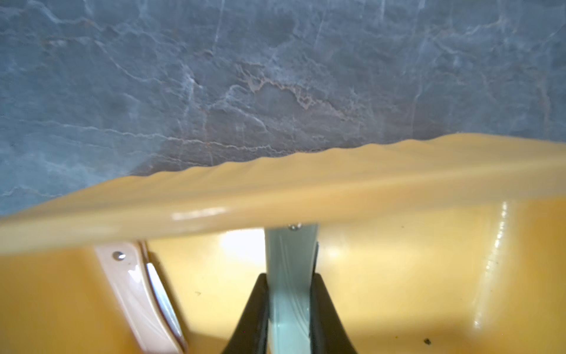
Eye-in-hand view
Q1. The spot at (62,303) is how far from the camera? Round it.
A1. 10 centimetres

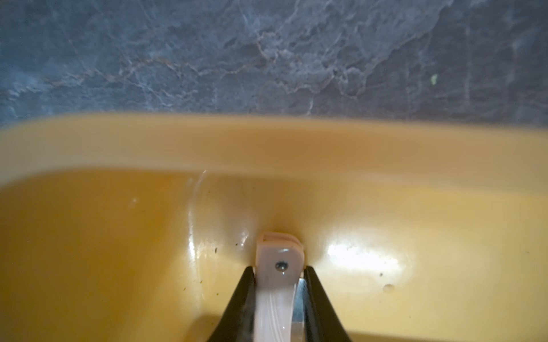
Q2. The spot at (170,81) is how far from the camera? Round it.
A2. 8 centimetres

